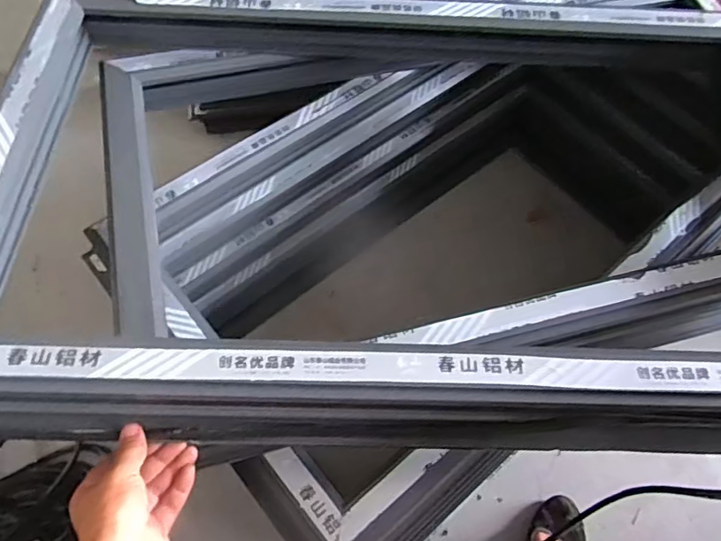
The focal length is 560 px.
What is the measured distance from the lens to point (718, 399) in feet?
1.423

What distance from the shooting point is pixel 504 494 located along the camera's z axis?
0.914 meters

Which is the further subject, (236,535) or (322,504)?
(236,535)

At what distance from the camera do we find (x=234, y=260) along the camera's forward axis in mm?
895

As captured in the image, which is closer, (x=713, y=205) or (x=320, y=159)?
(x=713, y=205)

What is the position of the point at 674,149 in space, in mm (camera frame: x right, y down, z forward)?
(547, -210, 952)

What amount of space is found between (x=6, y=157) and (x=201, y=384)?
311mm

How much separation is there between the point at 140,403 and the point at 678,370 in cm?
44.6

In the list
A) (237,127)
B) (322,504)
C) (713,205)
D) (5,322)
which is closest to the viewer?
(322,504)

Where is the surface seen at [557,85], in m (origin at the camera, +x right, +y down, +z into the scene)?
(0.410, -0.382, 1.151)

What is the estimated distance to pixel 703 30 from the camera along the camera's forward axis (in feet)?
2.234

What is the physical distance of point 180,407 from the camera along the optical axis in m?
0.484

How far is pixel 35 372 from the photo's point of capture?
459mm

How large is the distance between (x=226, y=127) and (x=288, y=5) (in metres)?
0.655

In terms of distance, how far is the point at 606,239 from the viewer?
1108 mm

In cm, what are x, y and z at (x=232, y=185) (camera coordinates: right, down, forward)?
(-17.3, -11.5, 78.2)

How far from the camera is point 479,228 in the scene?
1.156 meters

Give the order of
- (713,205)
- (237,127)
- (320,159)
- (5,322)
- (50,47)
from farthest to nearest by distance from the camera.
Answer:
(237,127), (5,322), (320,159), (713,205), (50,47)

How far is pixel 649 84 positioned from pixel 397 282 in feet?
1.897

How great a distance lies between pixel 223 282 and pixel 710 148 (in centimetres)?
79.1

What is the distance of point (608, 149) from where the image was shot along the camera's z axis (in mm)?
1136

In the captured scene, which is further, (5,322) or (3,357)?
(5,322)

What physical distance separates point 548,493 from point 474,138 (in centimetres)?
82.7
